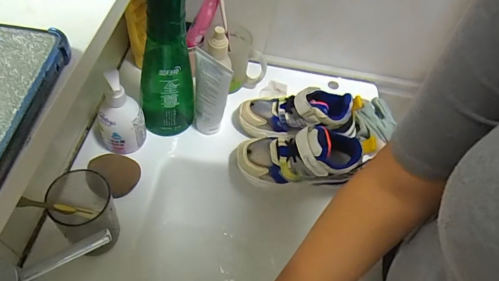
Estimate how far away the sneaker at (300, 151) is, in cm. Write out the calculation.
Edge pixels: (235, 155), (365, 155)
Physical size parallel to the image plane ≈ 19.2 cm
Size in the image = 365 - 235 = 130 px
Focal length ≈ 350 px
Distance = focal length · physical size / size in the image = 350 · 19.2 / 130 = 51.7 cm
